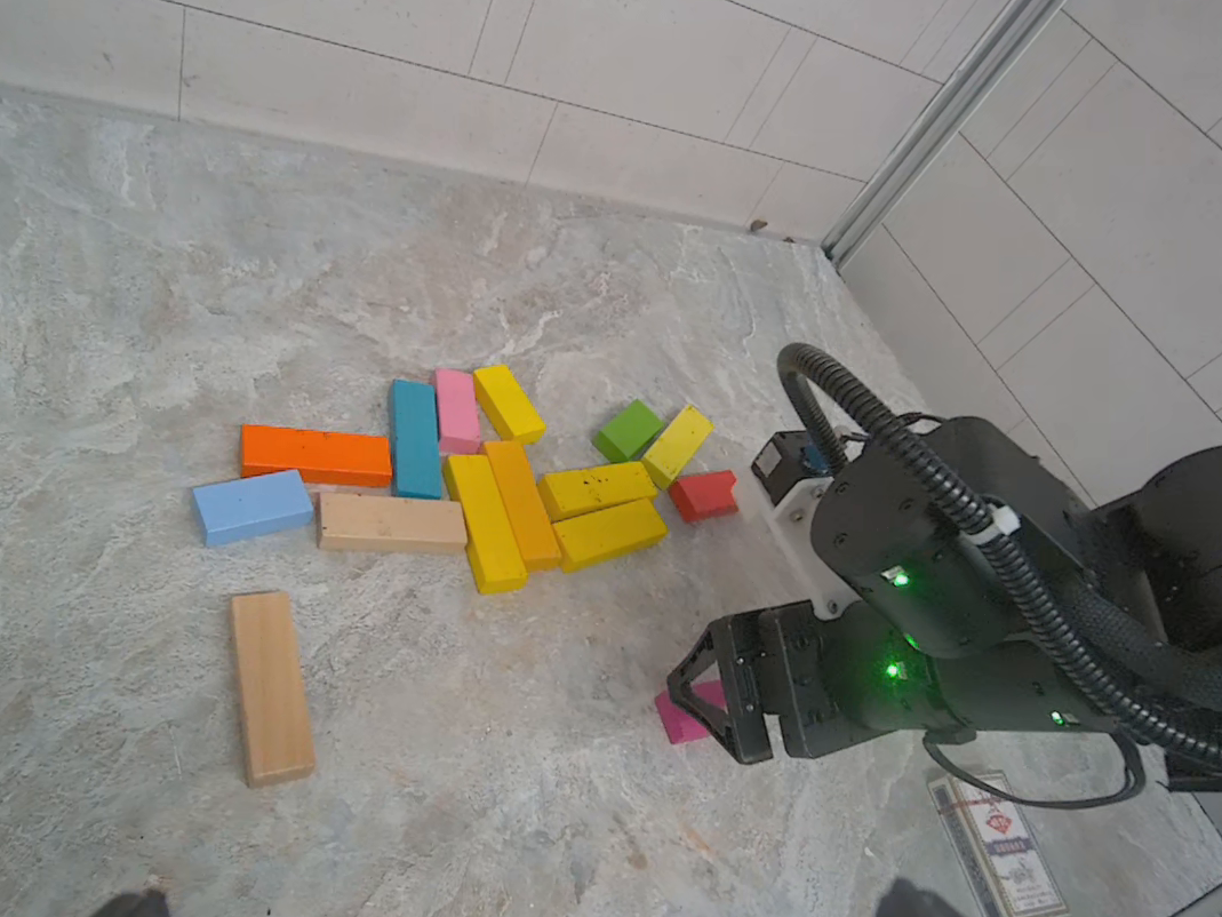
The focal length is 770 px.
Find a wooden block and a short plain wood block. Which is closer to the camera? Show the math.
Wooden block: at (274, 703), depth ~ 36.3 cm
Short plain wood block: at (358, 523), depth ~ 43.8 cm
Compare the depths: 36.3 < 43.8
Answer: wooden block
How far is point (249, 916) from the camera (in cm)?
32.1
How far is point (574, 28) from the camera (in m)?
0.658
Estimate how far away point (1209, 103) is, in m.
0.673
